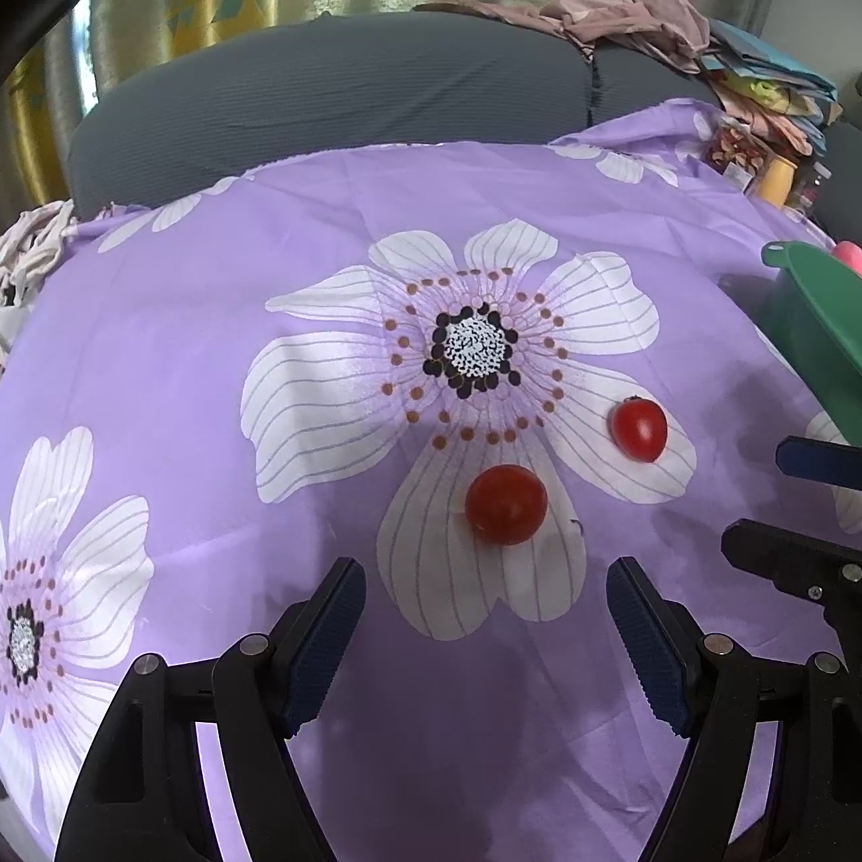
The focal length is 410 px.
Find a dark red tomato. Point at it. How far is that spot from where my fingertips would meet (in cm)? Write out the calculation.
Where the fingertips would meet: at (489, 562), depth ≈ 13.1 cm
Dark red tomato: at (504, 498), depth ≈ 15.0 cm
Forward = object depth − fingertip depth = 15.0 − 13.1 = 1.9 cm
Right of the fingertips ≈ 0.5 cm
Down from the fingertips ≈ -1.9 cm
Straight-line distance = √(forward² + right² + down²) = √(1.9² + 0.5² + (-1.9)²) = 2.7 cm
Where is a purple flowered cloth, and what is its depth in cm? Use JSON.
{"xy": [261, 378], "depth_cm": 15.6}
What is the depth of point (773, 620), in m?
0.15
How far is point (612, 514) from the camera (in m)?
0.18
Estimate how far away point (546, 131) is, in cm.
45.0
